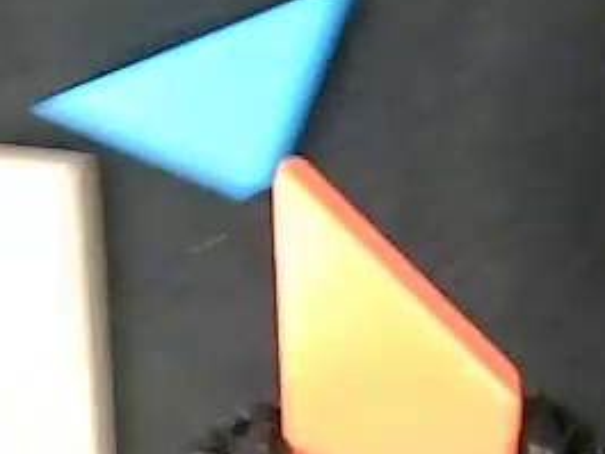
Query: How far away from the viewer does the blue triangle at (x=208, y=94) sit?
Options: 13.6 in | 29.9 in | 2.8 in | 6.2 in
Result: 6.2 in
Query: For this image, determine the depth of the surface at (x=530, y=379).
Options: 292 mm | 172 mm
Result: 172 mm
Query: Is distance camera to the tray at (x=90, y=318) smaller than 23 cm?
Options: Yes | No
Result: Yes
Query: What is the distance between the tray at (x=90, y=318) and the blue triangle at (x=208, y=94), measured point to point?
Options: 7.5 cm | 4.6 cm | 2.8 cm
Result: 4.6 cm
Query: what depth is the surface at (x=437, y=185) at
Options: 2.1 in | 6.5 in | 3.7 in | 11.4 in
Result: 6.5 in
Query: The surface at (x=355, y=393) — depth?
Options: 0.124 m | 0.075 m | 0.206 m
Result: 0.124 m
